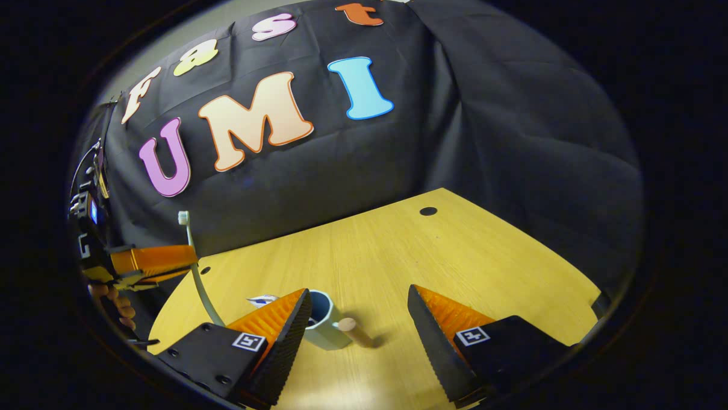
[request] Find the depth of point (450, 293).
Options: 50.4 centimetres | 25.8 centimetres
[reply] 25.8 centimetres
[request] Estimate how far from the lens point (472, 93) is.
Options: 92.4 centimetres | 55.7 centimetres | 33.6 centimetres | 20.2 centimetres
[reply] 55.7 centimetres
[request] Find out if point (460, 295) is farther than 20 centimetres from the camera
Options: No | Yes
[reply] Yes
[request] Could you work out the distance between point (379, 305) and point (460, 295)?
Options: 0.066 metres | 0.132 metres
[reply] 0.132 metres
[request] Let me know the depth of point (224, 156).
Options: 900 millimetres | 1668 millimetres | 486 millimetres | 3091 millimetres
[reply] 486 millimetres
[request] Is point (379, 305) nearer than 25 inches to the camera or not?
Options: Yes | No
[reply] Yes
